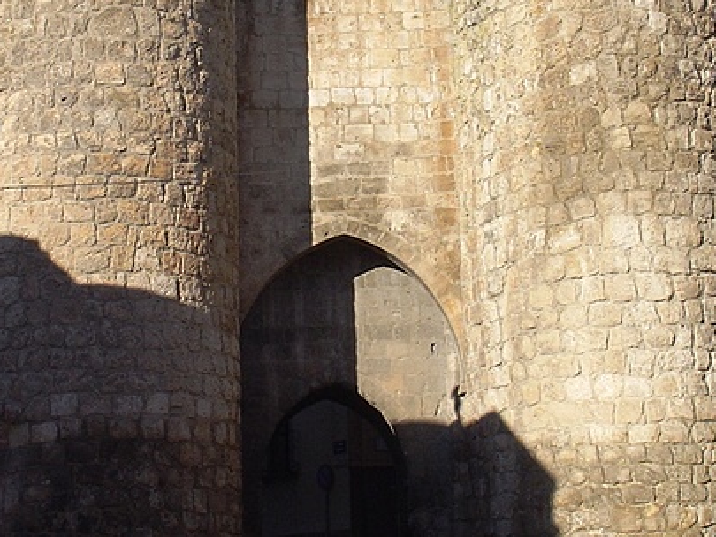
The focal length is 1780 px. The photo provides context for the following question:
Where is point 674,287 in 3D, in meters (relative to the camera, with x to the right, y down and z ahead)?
(3.28, 0.19, 18.61)

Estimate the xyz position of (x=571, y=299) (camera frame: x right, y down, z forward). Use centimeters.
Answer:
(224, 32, 1879)

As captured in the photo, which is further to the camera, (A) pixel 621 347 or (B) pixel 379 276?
(B) pixel 379 276

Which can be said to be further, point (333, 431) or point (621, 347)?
point (333, 431)

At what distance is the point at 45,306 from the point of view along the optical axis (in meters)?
18.6

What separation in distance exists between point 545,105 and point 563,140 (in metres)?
0.47

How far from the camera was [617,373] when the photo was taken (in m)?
18.5

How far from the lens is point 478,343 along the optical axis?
67.3 feet

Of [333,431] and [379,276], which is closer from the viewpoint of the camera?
[379,276]

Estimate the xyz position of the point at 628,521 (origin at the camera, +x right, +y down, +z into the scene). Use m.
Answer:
(2.73, 2.56, 18.19)

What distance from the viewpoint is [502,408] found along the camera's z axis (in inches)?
771

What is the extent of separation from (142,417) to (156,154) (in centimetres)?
283

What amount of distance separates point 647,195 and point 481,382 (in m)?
3.06

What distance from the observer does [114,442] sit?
18.2 metres

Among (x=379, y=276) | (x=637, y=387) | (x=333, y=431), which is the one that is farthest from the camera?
(x=333, y=431)

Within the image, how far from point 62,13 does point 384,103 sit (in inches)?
171

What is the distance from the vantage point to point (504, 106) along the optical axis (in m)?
19.9

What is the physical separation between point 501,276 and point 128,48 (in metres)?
4.80

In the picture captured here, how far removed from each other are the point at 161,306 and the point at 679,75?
6055mm

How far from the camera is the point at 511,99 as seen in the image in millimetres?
19745

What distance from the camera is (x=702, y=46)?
63.3 ft

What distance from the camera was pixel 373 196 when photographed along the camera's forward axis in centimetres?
2133

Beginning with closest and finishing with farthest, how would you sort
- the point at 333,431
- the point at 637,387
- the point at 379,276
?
the point at 637,387
the point at 379,276
the point at 333,431
